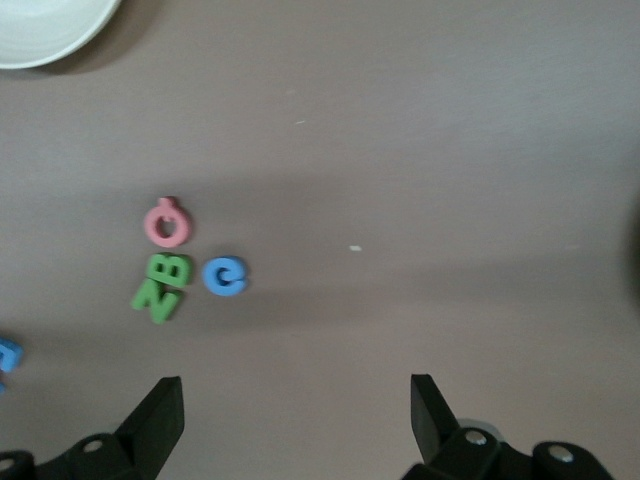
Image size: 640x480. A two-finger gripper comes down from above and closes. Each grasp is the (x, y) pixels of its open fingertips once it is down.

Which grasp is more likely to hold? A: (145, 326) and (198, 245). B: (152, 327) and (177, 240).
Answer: A

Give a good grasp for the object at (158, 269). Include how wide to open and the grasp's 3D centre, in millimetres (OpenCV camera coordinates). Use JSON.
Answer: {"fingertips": [[137, 270], [195, 300]], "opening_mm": 53, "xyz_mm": [-126, 36, 313]}

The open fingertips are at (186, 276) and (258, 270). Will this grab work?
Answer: No

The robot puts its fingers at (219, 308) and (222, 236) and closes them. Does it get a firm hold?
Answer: Yes

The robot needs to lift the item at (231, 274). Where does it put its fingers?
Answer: [[210, 299], [244, 248]]

